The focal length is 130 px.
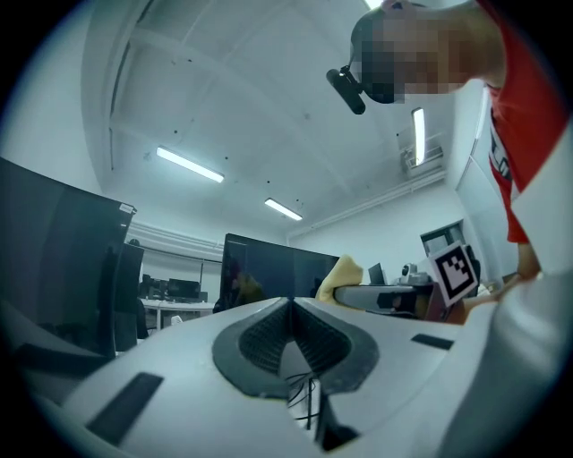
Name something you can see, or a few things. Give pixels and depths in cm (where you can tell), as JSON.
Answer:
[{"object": "monitor", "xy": [269, 269]}, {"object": "cloth", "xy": [345, 273], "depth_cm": 16.9}]

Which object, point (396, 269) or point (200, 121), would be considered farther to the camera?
point (396, 269)

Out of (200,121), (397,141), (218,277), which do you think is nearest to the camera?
(200,121)

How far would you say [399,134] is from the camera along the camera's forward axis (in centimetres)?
202.6

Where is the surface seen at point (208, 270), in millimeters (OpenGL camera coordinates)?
(-2066, -1077, -3109)

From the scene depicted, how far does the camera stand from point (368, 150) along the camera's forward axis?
8.009 ft

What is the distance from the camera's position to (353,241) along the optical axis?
346.1cm

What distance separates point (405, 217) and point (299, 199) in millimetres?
2819

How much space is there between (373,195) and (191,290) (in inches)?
199.45

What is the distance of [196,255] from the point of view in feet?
9.820

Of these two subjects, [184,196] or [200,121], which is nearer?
[200,121]

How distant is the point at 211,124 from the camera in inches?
70.35

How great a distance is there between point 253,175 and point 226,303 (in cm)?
310.8

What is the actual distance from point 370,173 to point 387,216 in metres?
1.159

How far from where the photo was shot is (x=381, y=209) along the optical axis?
3.131 metres

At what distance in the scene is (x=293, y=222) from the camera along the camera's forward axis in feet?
15.784

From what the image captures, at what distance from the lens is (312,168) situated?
288.8 cm

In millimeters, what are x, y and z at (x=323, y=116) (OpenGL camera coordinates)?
(603, 1923, -1876)
